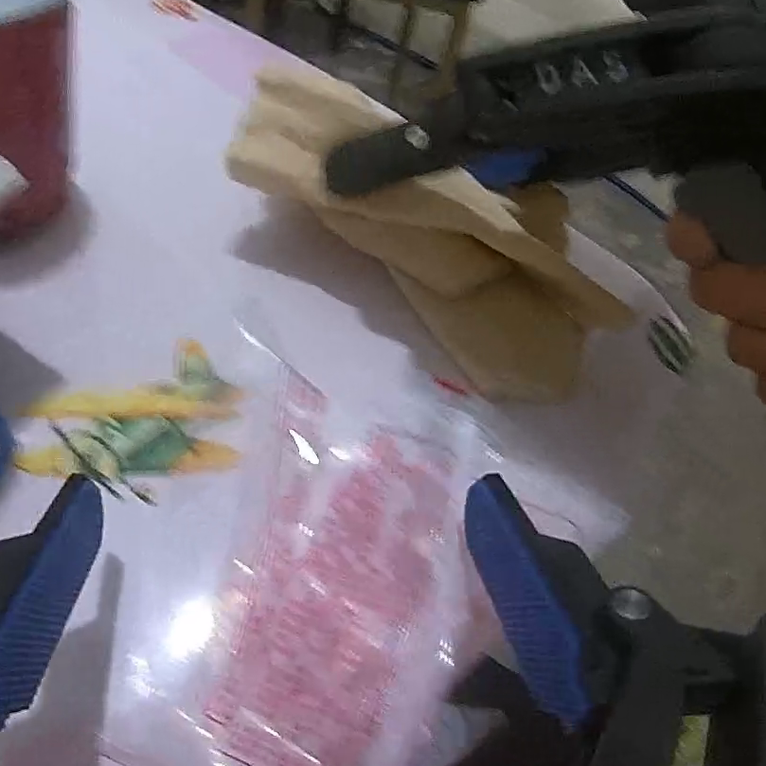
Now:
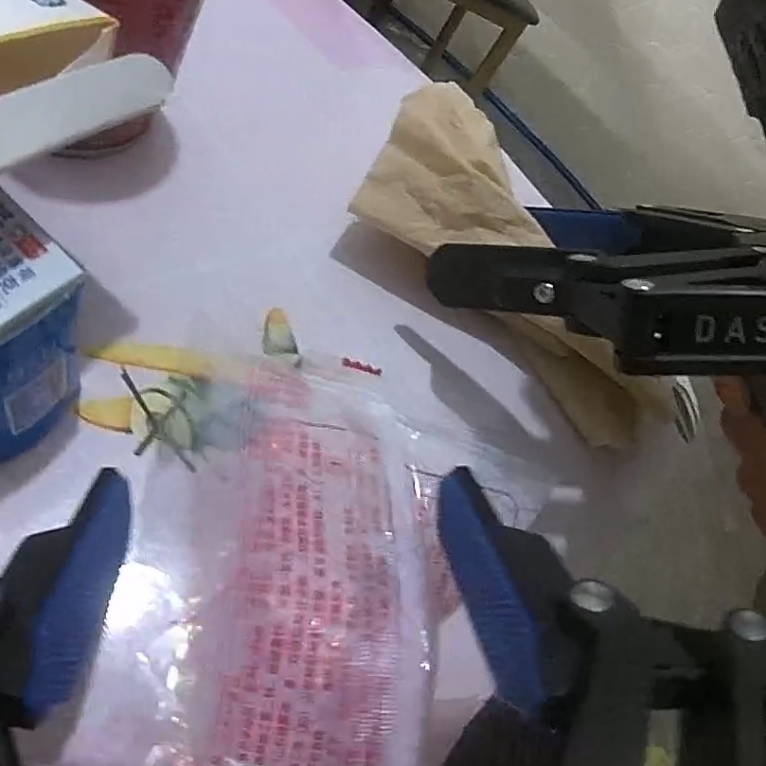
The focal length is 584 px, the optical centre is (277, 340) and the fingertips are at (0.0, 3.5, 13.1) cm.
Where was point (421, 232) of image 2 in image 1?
[309, 171]
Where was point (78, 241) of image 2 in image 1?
[8, 320]
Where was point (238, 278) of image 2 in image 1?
[157, 322]
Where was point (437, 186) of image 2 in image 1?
[306, 121]
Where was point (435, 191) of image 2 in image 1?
[305, 127]
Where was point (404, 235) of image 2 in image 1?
[299, 183]
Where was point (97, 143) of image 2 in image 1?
[11, 231]
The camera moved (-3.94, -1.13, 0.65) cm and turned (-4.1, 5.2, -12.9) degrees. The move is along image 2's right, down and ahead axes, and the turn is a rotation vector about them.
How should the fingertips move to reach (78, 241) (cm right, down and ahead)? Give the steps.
Match in image 1: (8, 320)
Lens distortion: too large to triangulate
Depth ≈ 15.5 cm
Right of the camera ≈ -5.6 cm
Down from the camera ≈ -2.7 cm
Offset = (right, down, depth) - fingertips = (-5.6, -2.7, 15.5) - (0.0, 3.5, 13.1) = (-5.6, -6.2, 2.4) cm
Between the fingers? no
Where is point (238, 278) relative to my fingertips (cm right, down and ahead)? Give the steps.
Match in image 1: (157, 322)
Lens distortion: small
With the camera's turn undone = (157, 322) rotated by (4.1, -5.2, 12.9) degrees = (112, 246)
Shift in x = 112 - 238 = -126 px
Pixels from centre = 112 - 277 = -165 px
Depth = (focal length · move right - pixels from centre · move ahead) / shift = (584 · (-3.94) - (-165) · 0.65) / (-126) = (-2300.96 - (-107.25)) / (-126) = -2193.71 / (-126) = 17.4 cm
Right of the camera = (x - centre x) · depth / focal length = (238 - 277) · 17.4 / 584 = -1.2 cm
Down from the camera = (y - centre y) · depth / focal length = (278 - 340) · 17.4 / 584 = -1.8 cm
Offset = (right, down, depth) - fingertips = (-1.2, -1.8, 17.4) - (0.0, 3.5, 13.1) = (-1.2, -5.3, 4.3) cm
Between the fingers? no
